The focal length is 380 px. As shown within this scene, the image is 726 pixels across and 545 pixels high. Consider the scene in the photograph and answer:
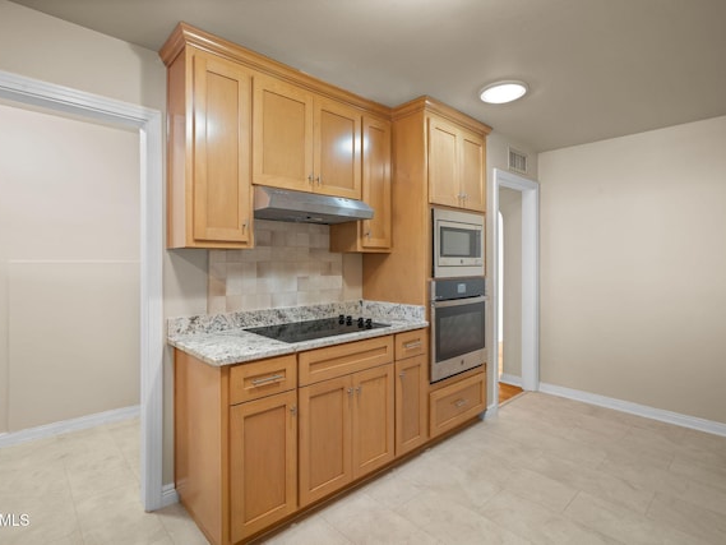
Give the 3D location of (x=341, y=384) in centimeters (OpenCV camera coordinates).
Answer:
(-12, 62, 211)

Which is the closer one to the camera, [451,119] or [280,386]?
[280,386]

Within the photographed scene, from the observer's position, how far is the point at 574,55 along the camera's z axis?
7.20 ft

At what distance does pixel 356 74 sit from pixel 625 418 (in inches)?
141

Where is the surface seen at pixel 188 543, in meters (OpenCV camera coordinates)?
(-0.84, 1.29, 1.79)

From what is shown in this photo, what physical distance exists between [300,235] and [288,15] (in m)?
1.31

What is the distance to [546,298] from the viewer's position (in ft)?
13.3

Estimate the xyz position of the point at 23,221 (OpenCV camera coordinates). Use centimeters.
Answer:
(-260, -39, 283)

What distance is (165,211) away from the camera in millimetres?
2027

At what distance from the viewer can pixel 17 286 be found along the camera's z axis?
9.10 feet

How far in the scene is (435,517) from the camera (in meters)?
2.03

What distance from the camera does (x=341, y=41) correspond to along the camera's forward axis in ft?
6.58

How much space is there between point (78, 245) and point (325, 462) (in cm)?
270

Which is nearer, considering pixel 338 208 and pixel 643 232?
pixel 338 208

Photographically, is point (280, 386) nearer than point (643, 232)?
Yes

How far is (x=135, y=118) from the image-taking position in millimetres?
1956

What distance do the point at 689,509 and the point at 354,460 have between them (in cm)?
185

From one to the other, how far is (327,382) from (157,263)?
1.11 metres

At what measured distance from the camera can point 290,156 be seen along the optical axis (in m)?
2.22

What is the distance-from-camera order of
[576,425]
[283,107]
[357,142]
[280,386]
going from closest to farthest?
1. [280,386]
2. [283,107]
3. [357,142]
4. [576,425]

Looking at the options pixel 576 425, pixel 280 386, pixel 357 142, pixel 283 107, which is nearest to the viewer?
pixel 280 386

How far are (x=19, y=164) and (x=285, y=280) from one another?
7.43 feet

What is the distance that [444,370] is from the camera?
283 centimetres
